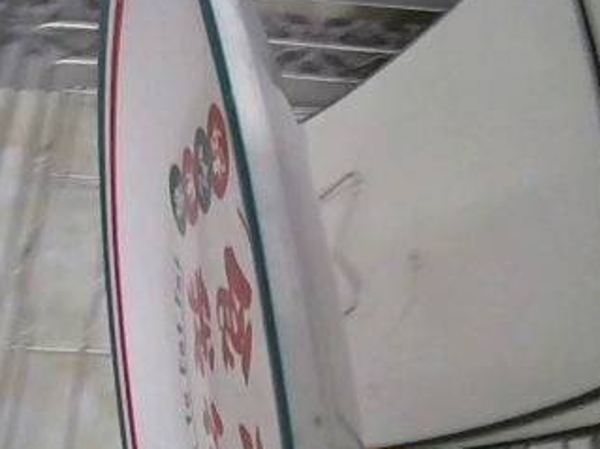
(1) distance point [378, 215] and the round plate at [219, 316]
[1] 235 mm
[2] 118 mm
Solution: 1
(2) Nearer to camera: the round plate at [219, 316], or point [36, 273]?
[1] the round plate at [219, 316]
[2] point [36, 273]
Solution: 1
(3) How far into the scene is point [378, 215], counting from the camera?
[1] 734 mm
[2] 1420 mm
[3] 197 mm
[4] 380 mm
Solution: 4
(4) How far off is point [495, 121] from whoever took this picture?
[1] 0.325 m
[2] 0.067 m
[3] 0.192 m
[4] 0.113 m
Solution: 1
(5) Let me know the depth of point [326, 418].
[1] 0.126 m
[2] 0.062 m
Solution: 2
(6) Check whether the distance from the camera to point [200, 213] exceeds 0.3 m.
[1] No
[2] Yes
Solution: 1
